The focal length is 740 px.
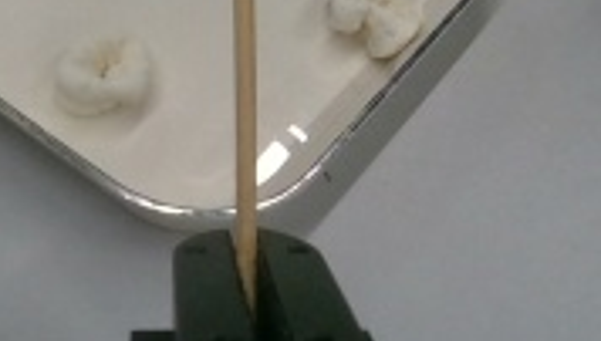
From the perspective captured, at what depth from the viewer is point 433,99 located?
20.4 centimetres

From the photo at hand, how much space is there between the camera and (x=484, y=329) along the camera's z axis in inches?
6.60

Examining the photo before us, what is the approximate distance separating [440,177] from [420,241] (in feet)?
0.07

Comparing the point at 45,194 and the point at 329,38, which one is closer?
the point at 45,194

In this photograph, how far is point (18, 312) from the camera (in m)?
0.14

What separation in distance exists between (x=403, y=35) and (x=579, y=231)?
0.07 meters

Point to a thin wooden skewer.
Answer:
(244, 48)

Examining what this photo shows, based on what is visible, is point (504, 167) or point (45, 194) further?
point (504, 167)

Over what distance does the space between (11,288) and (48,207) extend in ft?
0.07

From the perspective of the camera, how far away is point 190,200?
0.17m

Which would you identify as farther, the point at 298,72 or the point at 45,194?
the point at 298,72

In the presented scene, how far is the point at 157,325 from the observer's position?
0.15m

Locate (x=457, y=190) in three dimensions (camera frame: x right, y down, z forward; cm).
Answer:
(3.7, 0.6, 18.9)

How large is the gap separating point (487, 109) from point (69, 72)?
0.11 metres

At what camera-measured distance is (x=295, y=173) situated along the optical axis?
178 millimetres

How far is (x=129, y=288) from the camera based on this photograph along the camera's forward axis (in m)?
0.15

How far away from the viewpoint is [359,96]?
197 mm

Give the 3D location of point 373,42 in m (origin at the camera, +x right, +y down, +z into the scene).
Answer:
(0.017, -0.033, 0.201)
